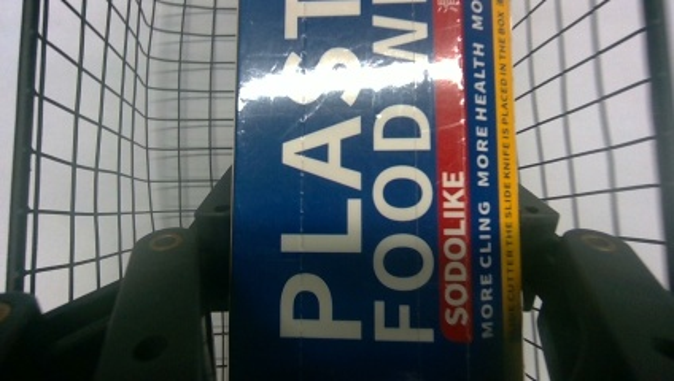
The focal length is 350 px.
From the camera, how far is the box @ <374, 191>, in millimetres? 70
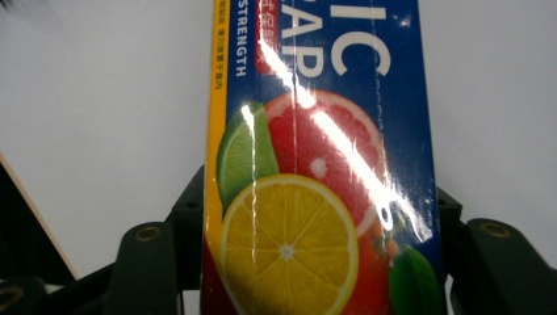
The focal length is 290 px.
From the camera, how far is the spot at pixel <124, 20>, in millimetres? 207
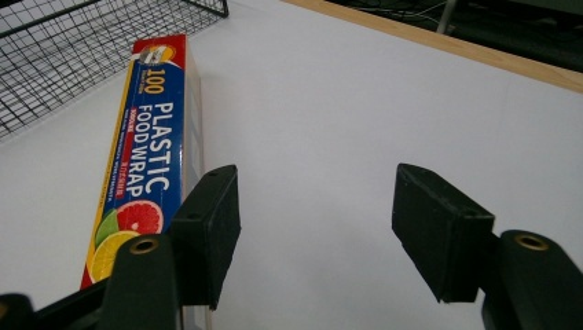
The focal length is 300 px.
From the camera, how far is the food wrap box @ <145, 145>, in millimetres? 202
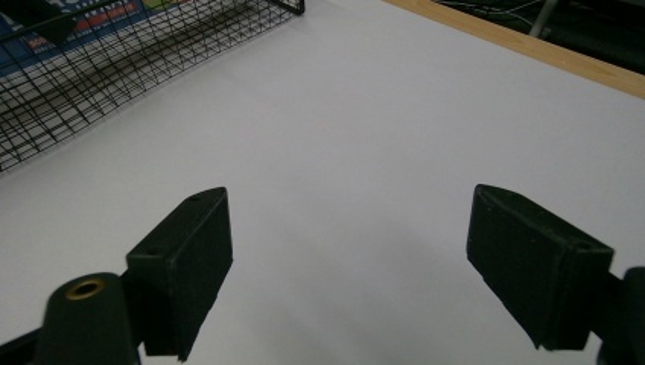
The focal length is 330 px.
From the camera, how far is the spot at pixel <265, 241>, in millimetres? 207
